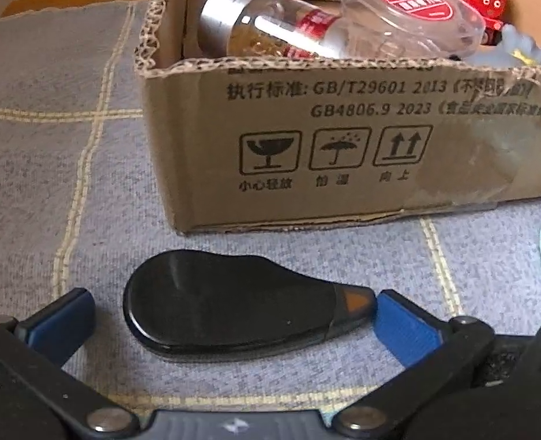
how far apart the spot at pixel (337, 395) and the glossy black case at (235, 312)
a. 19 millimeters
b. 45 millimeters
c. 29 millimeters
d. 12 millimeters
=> b
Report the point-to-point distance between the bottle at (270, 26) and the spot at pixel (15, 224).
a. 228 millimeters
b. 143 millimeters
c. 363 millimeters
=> b
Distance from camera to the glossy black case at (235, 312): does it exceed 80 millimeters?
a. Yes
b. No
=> a
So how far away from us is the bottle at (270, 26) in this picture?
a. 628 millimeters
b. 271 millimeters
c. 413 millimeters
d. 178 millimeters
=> d
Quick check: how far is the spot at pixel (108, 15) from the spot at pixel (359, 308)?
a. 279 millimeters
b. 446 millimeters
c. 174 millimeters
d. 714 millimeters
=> a
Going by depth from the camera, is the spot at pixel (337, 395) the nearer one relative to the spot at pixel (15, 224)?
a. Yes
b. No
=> a
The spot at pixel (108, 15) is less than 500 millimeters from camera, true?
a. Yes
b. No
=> a
